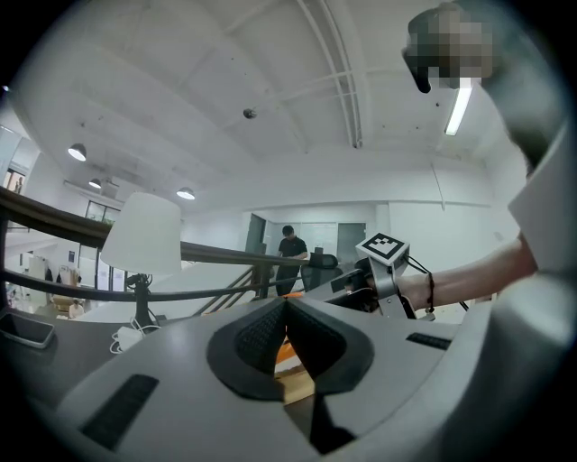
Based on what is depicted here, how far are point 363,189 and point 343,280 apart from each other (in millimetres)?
2563

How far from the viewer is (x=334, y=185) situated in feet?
8.161

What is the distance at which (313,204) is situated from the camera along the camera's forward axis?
8.709 ft

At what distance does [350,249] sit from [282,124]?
362.0 cm

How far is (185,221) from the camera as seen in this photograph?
5440 millimetres

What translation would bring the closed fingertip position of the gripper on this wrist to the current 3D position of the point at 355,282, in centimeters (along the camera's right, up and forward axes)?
(8.9, -1.9, 6.3)

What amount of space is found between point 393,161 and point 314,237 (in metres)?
3.025

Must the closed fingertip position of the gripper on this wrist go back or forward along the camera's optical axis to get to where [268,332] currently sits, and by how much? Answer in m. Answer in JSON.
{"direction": "back", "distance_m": 0.029}

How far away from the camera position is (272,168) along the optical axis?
129.14 inches

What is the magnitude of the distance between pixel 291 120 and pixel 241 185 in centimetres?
218.2

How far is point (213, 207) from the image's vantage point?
13.493 ft

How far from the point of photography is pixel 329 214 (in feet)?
13.900

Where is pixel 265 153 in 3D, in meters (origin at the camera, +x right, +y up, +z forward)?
(-0.560, 2.054, 3.308)

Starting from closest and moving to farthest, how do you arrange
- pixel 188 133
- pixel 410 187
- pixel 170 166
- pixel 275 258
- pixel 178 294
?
pixel 178 294 < pixel 275 258 < pixel 410 187 < pixel 188 133 < pixel 170 166

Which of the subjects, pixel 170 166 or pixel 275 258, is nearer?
pixel 275 258

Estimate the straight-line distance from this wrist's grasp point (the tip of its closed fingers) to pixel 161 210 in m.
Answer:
0.338

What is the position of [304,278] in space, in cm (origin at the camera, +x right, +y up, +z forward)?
(17.1, -46.0, 128.1)

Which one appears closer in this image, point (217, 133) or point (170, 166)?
point (217, 133)

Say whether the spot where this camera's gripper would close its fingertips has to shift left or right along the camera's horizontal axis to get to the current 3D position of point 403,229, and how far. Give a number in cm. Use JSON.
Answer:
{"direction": "right", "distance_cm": 190.8}

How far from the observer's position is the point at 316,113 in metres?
2.004

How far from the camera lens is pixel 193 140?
8.659 feet

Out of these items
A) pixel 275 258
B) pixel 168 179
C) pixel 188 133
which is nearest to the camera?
pixel 275 258

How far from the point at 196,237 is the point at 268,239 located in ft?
9.482

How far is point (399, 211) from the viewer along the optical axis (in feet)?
6.245

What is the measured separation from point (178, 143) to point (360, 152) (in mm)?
4341

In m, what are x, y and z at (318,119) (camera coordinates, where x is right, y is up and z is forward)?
(0.610, 2.130, 2.135)

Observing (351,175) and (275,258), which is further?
(351,175)
